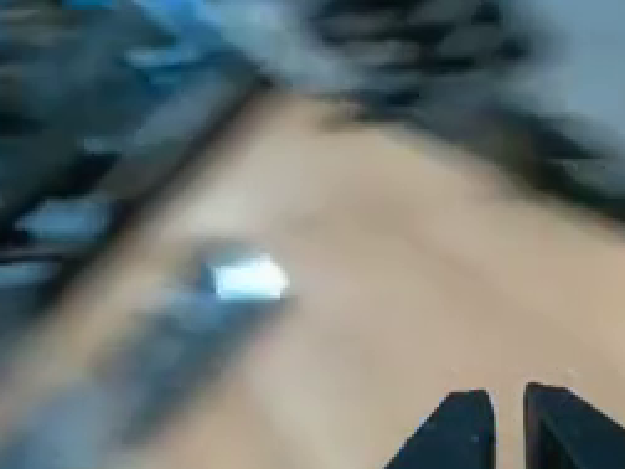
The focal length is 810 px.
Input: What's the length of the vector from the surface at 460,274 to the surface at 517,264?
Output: 3.3 cm.
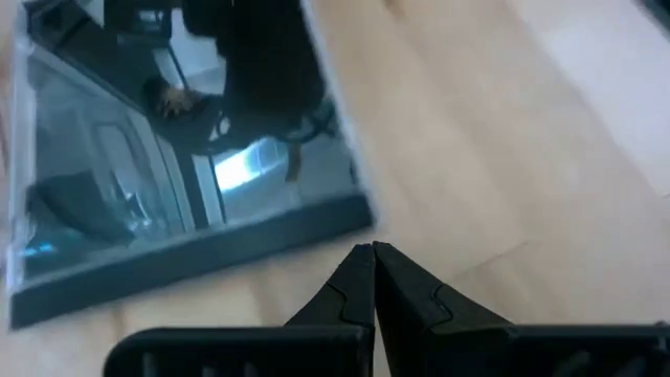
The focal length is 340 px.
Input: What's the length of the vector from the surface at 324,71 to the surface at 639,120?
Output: 11.8 cm.
